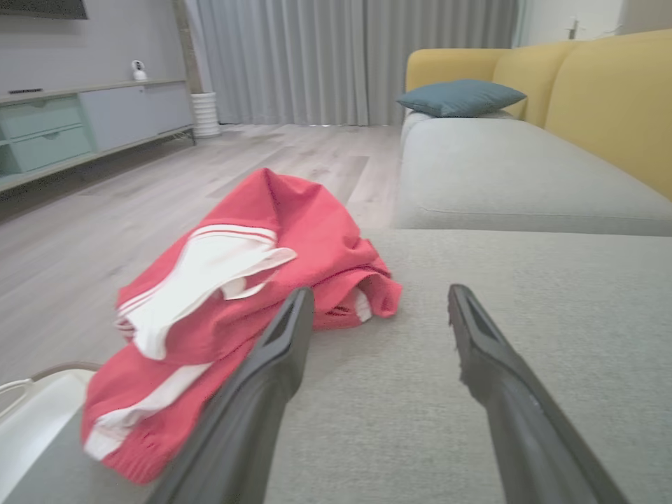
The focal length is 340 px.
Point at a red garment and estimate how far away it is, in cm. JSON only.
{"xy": [323, 224], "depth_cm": 31.6}
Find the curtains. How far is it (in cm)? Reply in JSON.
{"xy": [351, 64], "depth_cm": 338.1}
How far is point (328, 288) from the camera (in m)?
0.27
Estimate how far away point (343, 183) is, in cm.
189.4
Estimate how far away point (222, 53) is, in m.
3.43
